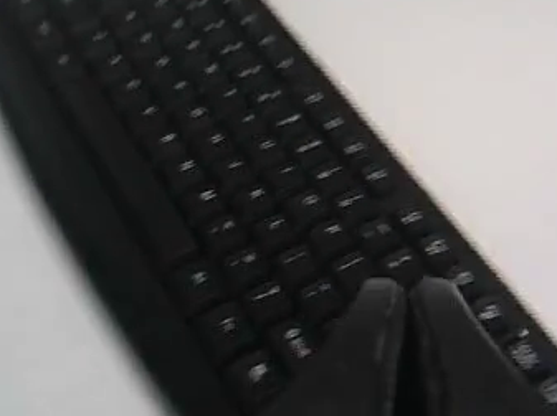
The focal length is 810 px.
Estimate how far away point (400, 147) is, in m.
0.436
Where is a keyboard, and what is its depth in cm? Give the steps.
Position in the image: (218, 187)
Edge pixels: (147, 368), (396, 158)
Apparent size = sqrt((396 - 147)^2 + (368 - 158)^2) = 326 px
Real size ≈ 14.9 cm
Depth = focal length * real size / apparent size = 810 * 14.9 / 326 = 37.0 cm
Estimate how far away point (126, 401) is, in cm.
30.8
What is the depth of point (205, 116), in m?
0.385
